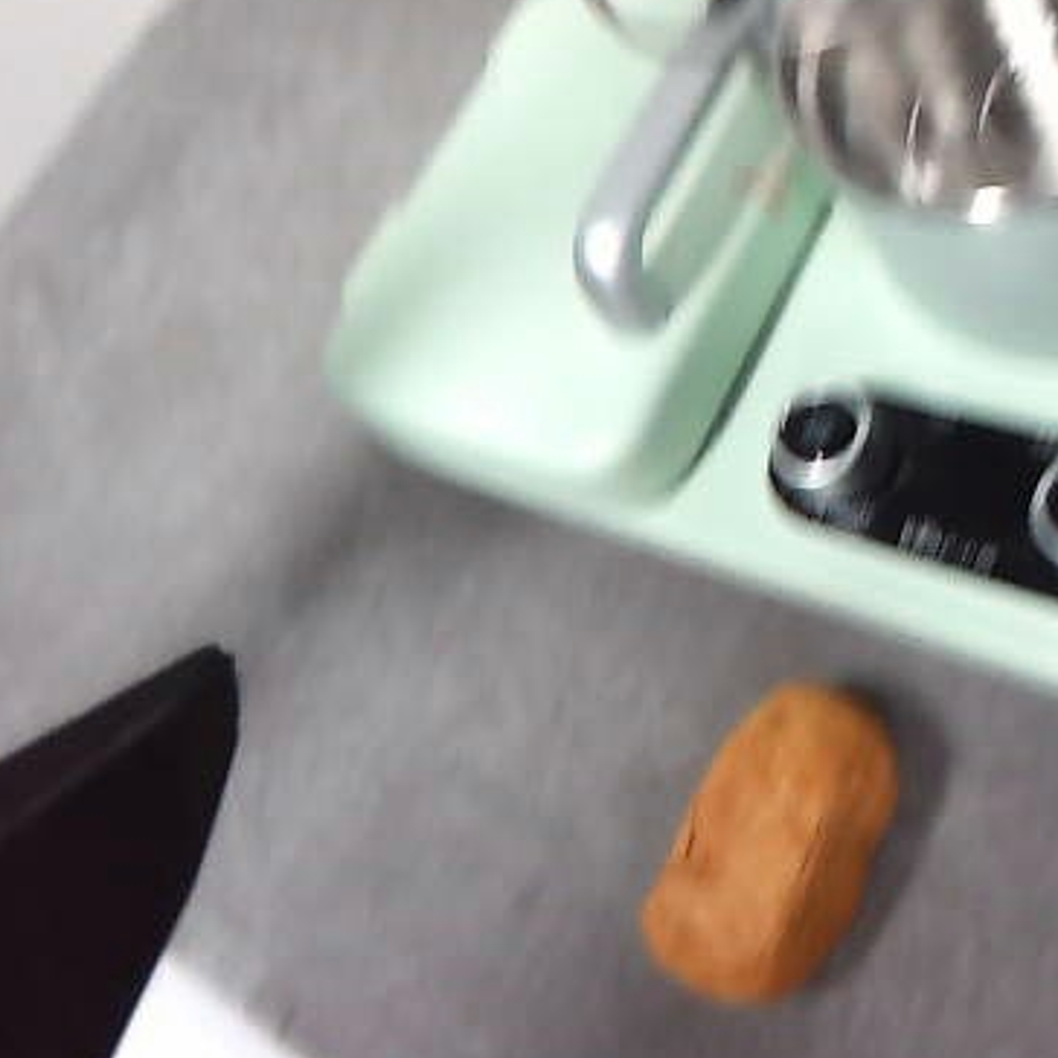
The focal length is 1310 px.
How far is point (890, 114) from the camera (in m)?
0.396
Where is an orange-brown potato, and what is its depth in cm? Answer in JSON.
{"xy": [754, 899], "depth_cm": 36.2}
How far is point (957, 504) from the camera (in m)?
0.381
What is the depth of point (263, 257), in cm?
71.3
